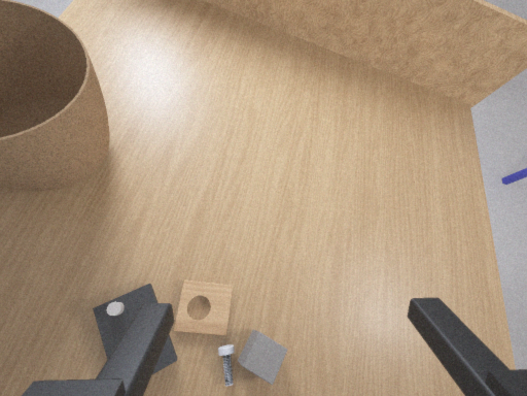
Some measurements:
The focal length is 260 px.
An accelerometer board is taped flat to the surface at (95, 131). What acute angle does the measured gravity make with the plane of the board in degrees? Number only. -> 5
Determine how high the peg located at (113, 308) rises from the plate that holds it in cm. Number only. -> 2
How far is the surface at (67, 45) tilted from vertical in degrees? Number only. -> 2
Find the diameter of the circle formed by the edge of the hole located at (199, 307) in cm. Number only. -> 3
